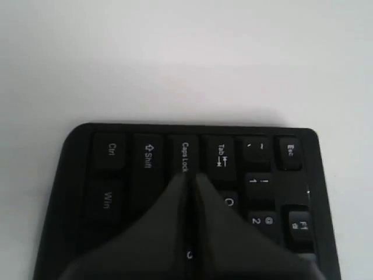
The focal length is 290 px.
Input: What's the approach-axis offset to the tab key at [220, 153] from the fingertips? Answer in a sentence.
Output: Along the tool axis, the tab key at [220, 153] sits beyond the tool tip by 1.4 inches.
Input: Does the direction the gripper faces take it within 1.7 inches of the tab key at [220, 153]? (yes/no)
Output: yes
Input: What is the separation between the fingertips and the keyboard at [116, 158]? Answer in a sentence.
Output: From the fingertips, the distance to the keyboard at [116, 158] comes to 1.9 inches.
